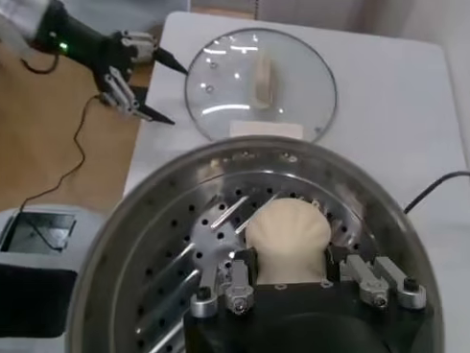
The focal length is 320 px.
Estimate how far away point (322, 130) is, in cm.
53.6
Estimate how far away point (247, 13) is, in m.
0.934
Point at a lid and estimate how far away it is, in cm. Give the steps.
Location: (261, 91)
Edges: (185, 83), (335, 85)
Size in the image = √((335 - 185)² + (85 - 83)²) = 150 px
True size ≈ 26.8 cm
Distance = focal length × true size / size in the image = 320 × 26.8 / 150 = 57.2 cm
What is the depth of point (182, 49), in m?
0.580
